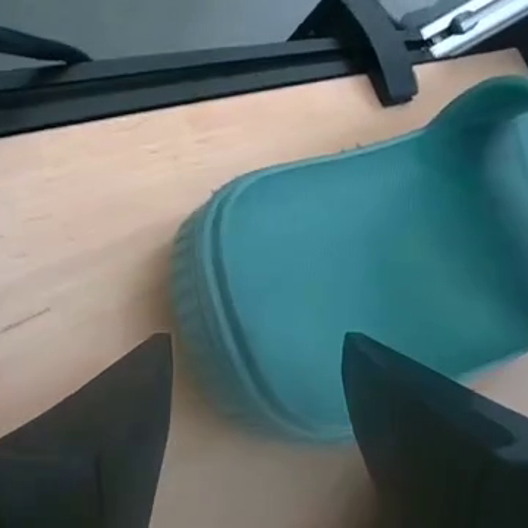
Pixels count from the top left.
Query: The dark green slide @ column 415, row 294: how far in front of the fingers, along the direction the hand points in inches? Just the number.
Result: 1.8
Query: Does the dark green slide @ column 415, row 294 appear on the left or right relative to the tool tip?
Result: right
